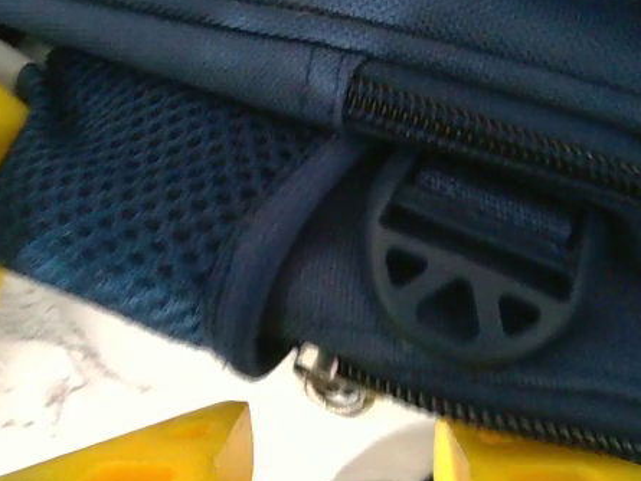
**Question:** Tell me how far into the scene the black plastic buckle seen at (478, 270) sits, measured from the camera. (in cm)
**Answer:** 7.3cm

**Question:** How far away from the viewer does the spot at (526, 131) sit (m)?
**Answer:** 0.074m

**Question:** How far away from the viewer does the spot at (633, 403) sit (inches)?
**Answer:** 2.7in

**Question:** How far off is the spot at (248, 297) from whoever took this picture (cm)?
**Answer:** 7.6cm

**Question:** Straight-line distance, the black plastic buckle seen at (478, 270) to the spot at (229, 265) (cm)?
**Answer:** 3.3cm

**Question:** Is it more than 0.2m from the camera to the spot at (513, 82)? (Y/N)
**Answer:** N

